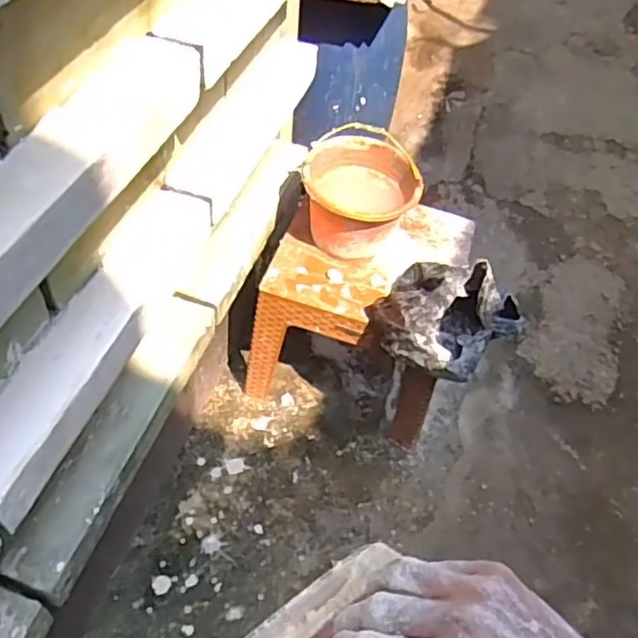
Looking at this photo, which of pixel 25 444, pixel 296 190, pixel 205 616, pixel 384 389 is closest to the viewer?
pixel 25 444

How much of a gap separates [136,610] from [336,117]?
1447 millimetres

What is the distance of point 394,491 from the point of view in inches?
67.01

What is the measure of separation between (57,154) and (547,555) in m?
1.494

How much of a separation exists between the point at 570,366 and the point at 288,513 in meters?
1.008

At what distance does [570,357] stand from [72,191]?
1741mm

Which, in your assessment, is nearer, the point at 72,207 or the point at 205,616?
the point at 72,207

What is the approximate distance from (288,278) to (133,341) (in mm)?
550

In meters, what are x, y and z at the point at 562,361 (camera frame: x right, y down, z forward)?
(0.773, 0.136, 2.028)

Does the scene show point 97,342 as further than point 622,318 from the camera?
No

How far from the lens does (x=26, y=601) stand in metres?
0.955

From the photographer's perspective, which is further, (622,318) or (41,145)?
(622,318)

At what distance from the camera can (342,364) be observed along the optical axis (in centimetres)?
193.1

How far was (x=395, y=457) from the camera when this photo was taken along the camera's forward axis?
1765mm

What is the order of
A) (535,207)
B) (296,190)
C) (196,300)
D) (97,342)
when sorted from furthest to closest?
(535,207)
(296,190)
(196,300)
(97,342)

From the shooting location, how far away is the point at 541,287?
86.96 inches

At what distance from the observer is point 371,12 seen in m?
1.738

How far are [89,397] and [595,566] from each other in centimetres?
136.8

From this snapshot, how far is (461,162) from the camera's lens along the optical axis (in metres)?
2.553

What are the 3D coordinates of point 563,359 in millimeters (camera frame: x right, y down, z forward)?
(779, 129, 2039)

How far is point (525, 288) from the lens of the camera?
7.175ft

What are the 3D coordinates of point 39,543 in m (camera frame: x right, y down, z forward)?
(-0.440, 0.354, 1.007)

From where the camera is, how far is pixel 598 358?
6.723 ft
